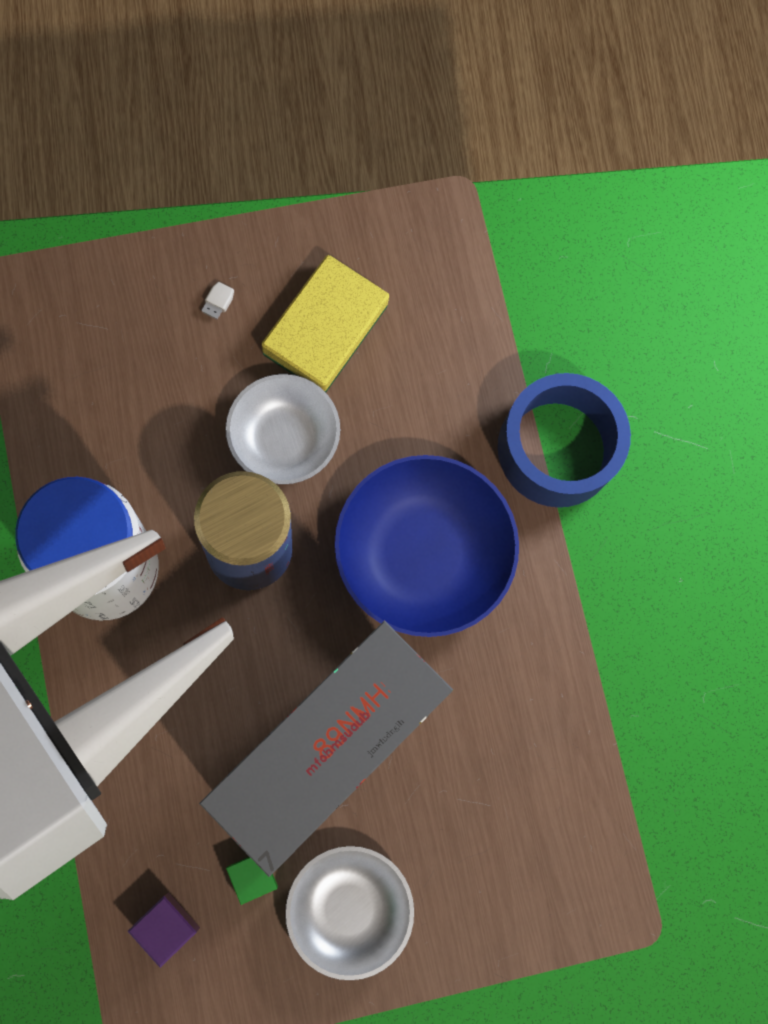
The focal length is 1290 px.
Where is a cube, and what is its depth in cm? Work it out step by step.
Location: (250, 880)
Opposite edges: (243, 859), (259, 896)
Size in the image = √((259 − 243)² + (896 − 859)²) = 40 px
Real size ≈ 2.9 cm
Depth = focal length × real size ÷ size in the image = 1290 × 2.9 ÷ 40 = 93.5 cm
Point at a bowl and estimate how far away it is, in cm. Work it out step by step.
Location: (349, 913)
Opposite edges: (350, 846), (350, 979)
Size in the image = 979 − 846 = 133 px
Real size ≈ 9.2 cm
Depth = focal length × real size ÷ size in the image = 1290 × 9.2 ÷ 133 = 89.2 cm
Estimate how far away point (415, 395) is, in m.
1.034
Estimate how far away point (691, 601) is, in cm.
101.2
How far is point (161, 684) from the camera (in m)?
0.633
